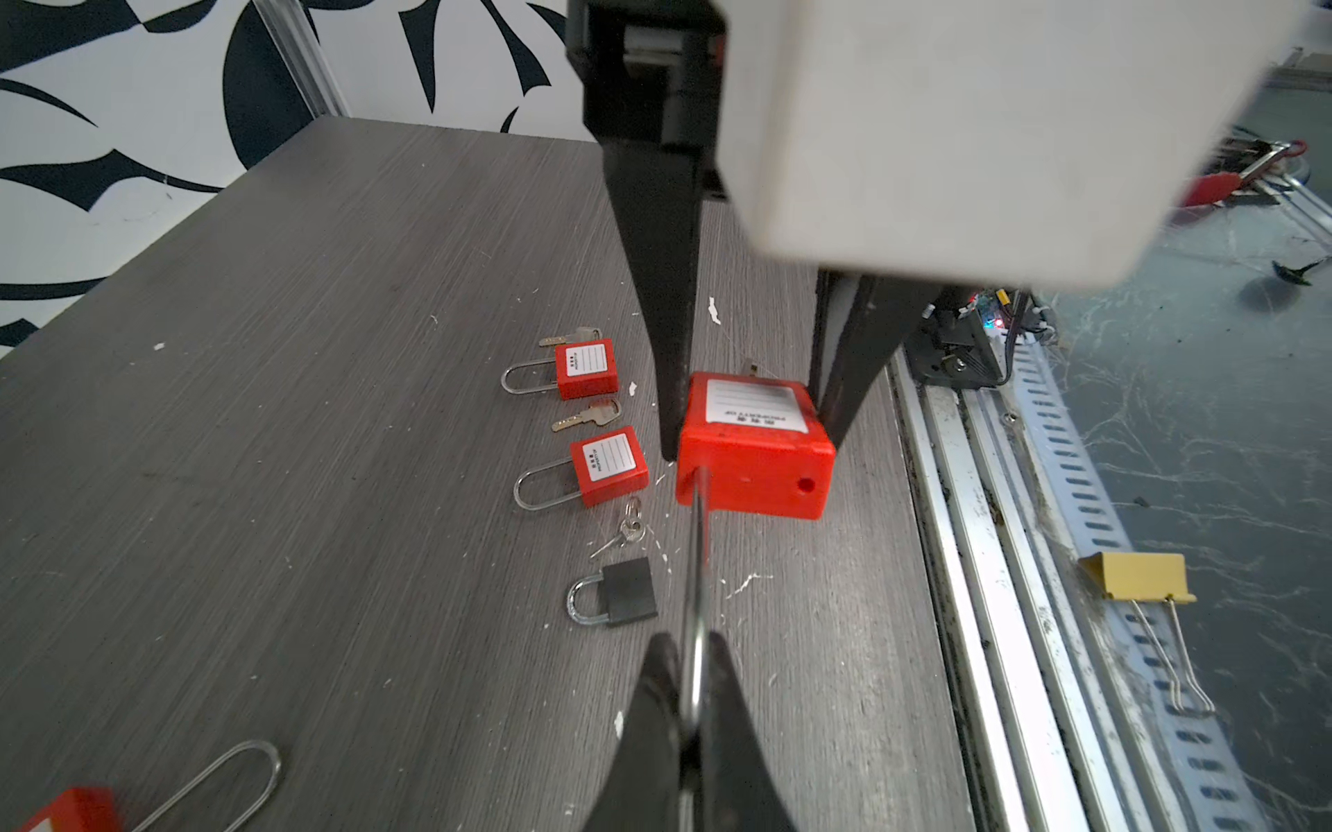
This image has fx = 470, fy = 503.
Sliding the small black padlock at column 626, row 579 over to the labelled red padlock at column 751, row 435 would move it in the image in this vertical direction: up.
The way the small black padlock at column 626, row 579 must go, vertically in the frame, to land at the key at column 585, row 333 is up.
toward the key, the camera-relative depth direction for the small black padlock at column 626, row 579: farther
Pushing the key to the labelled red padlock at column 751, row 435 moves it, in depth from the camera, closer
